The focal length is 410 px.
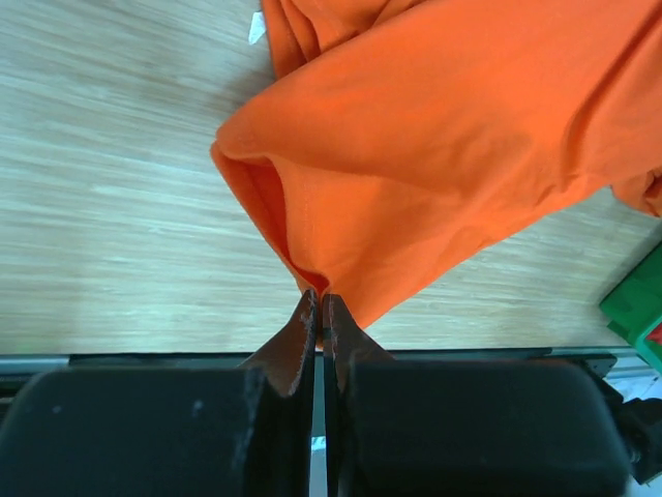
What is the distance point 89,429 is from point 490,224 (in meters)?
0.322

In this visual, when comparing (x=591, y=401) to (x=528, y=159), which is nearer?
(x=591, y=401)

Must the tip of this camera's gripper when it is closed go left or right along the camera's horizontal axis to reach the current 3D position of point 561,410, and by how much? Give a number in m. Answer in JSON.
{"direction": "right", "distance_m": 0.022}

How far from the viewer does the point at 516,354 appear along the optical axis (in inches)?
19.18

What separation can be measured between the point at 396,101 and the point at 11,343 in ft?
0.907

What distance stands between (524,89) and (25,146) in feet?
1.003

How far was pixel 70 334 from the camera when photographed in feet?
0.844

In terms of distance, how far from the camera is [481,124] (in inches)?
10.89

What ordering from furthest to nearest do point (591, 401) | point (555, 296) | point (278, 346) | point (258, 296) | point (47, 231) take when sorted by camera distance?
point (555, 296)
point (258, 296)
point (47, 231)
point (278, 346)
point (591, 401)

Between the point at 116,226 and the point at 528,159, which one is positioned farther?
the point at 528,159

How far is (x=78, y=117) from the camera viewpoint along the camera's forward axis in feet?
0.659

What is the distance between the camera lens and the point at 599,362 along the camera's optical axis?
22.34 inches

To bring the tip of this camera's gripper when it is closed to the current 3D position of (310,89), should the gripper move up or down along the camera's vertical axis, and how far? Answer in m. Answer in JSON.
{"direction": "up", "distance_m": 0.102}

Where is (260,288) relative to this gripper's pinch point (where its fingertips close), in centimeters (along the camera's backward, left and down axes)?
(-14.7, 4.9, 0.9)

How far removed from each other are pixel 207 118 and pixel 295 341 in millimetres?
170

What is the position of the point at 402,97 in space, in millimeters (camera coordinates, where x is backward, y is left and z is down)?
(-246, -43, -93)

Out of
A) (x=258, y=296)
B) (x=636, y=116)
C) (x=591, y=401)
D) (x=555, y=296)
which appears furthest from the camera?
(x=555, y=296)

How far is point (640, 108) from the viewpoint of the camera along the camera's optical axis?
32.5 cm

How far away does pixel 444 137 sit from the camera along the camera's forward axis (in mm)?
269

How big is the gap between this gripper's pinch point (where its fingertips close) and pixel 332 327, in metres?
0.041

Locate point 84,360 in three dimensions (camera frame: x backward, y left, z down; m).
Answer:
(-0.270, 0.166, 0.074)

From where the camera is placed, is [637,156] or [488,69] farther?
[637,156]

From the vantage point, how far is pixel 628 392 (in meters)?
0.697

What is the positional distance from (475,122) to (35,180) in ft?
0.866

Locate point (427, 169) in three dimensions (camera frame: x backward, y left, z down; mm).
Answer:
(-270, -64, -54)

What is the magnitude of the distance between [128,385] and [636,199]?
491 mm

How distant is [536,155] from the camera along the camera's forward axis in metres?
0.307
